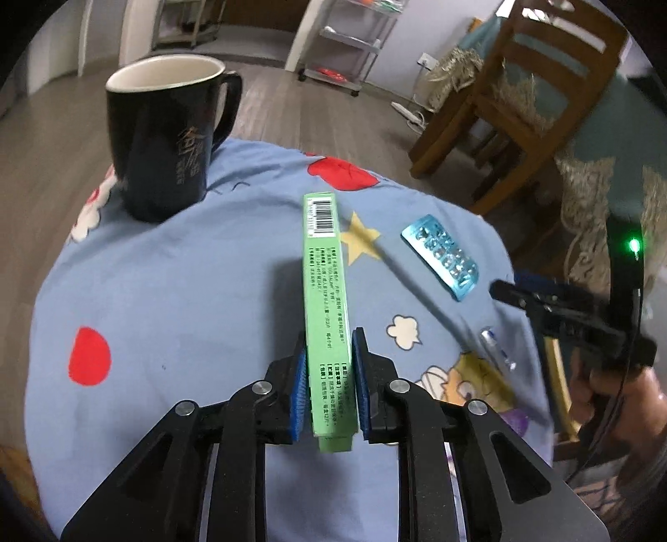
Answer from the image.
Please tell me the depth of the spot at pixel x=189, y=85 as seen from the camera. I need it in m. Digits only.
0.090
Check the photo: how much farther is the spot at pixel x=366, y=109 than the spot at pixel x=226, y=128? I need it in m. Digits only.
0.887
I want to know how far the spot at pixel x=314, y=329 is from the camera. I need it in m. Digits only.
0.105
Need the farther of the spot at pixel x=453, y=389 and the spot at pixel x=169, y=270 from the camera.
spot at pixel x=453, y=389
